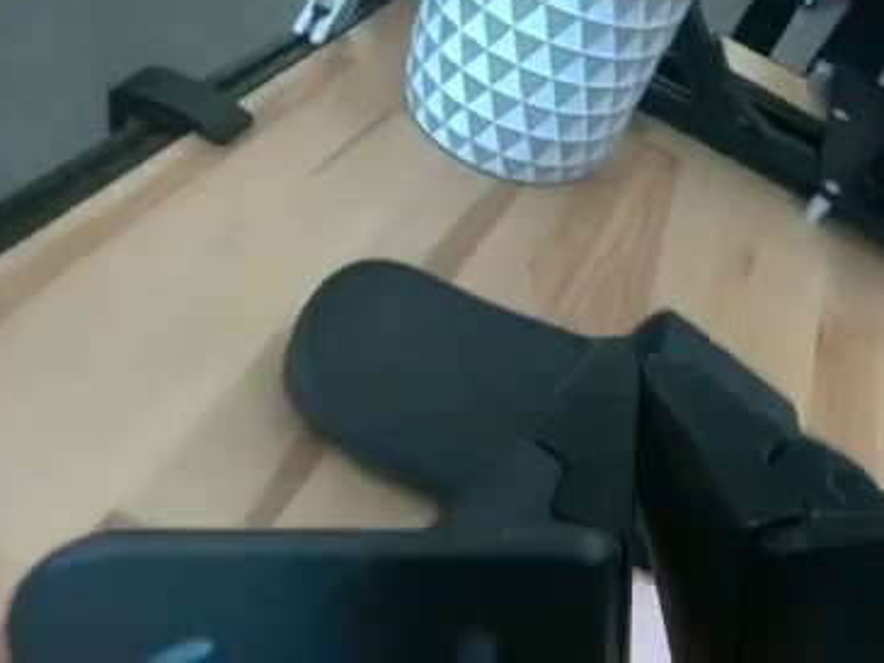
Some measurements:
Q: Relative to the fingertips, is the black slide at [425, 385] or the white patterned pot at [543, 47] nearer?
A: closer: the black slide
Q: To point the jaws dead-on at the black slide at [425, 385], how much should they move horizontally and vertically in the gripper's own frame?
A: left 5.8 cm, down 9.2 cm
